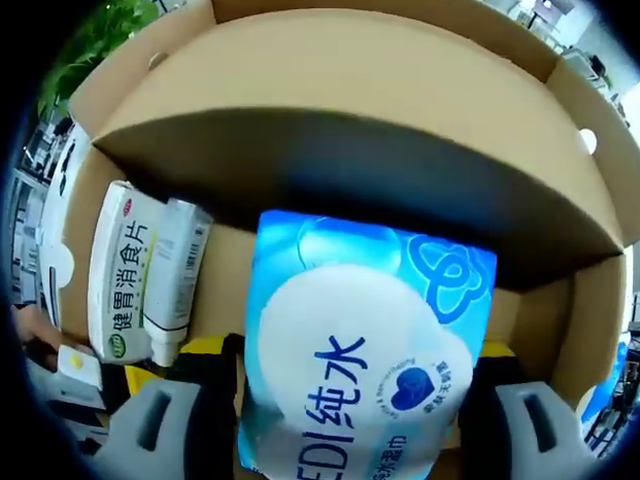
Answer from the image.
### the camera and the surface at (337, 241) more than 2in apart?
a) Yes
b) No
a

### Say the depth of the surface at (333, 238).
3in

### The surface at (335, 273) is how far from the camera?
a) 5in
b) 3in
b

